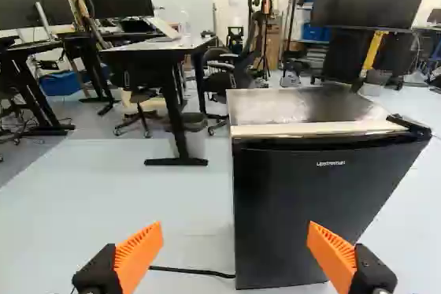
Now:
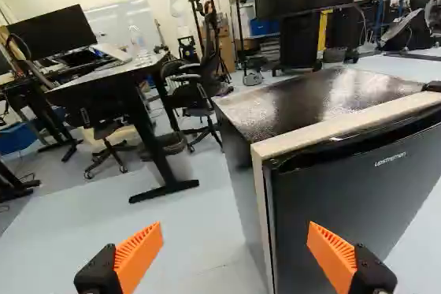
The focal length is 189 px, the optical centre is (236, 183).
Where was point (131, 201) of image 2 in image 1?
[145, 163]
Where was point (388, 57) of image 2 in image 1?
[432, 93]
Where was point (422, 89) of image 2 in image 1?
[386, 118]
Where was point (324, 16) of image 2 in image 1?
[377, 36]
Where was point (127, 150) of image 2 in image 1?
[154, 118]
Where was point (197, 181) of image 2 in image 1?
[206, 161]
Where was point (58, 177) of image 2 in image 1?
[91, 127]
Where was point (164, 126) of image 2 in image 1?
[193, 106]
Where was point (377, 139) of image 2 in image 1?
[324, 146]
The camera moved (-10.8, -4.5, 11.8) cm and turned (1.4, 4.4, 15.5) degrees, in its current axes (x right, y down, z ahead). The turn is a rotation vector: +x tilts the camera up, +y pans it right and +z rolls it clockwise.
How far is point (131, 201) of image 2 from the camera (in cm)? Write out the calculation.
Same point in image 1: (145, 163)
Lens distortion: small
With the camera's turn undone = (145, 163) rotated by (-1.4, -4.4, -15.5) degrees = (125, 195)
Shift in x = 125 - 131 = -6 px, too small to triangulate
Depth by eye ~ 139.4 cm
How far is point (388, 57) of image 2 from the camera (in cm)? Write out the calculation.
Same point in image 1: (432, 93)
Lens distortion: too large to triangulate
Depth by eye ~ 366.3 cm
